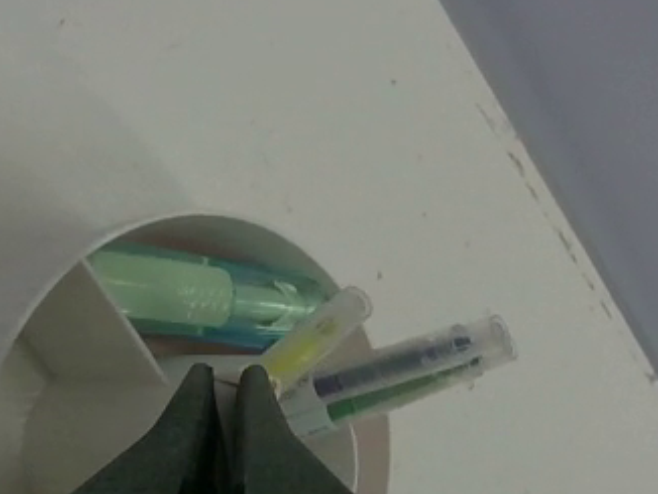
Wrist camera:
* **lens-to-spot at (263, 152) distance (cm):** 37
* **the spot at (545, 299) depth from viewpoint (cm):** 54
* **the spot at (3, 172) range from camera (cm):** 28
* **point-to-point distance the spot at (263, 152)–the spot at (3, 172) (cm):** 13
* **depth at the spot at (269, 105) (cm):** 38
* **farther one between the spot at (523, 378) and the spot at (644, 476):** spot at (644, 476)
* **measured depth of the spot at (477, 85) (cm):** 50
